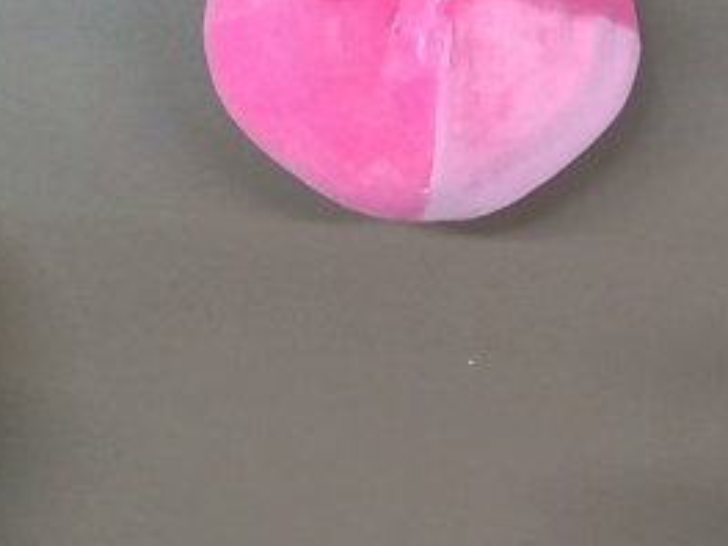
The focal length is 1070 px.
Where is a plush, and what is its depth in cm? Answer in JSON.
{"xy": [423, 31], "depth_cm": 39.0}
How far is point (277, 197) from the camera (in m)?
0.551
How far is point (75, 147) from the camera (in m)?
0.548
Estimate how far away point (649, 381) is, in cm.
56.8
